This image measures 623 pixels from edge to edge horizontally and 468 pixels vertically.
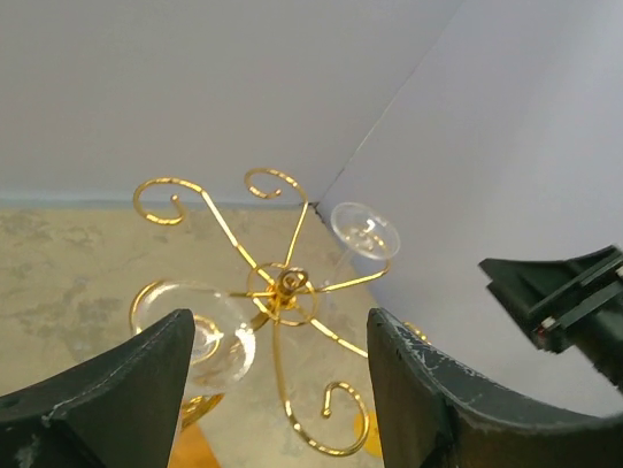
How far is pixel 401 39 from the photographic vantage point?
32.65 inches

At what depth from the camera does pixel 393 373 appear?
106 mm

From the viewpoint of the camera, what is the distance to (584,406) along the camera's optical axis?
0.70m

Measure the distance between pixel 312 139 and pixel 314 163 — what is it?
0.08 meters

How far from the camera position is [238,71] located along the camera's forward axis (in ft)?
2.30

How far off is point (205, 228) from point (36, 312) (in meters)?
0.33

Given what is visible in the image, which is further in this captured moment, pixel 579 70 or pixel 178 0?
pixel 579 70

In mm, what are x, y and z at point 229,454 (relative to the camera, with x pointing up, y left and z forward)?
(-277, 103, 552)

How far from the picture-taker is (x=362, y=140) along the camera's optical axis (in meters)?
1.01

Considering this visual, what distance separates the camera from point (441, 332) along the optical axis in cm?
88.4

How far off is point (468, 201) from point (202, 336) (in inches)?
27.70

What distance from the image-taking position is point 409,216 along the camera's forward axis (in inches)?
36.61

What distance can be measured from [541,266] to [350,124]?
1.921 ft

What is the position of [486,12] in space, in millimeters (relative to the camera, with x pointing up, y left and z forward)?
(394, -312, 801)

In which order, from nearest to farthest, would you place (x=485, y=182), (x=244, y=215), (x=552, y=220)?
(x=552, y=220) < (x=485, y=182) < (x=244, y=215)

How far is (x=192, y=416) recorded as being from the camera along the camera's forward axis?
1.450 feet

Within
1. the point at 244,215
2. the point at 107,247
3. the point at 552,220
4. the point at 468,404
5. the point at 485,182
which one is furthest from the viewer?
the point at 244,215

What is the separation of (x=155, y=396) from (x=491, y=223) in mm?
792

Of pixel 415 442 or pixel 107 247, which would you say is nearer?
pixel 415 442

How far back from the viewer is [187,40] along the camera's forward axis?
24.44 inches

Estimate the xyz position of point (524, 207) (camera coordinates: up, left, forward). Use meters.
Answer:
(0.045, -0.364, 0.766)

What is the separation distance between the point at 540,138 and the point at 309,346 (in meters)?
0.52

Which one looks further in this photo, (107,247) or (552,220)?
(552,220)
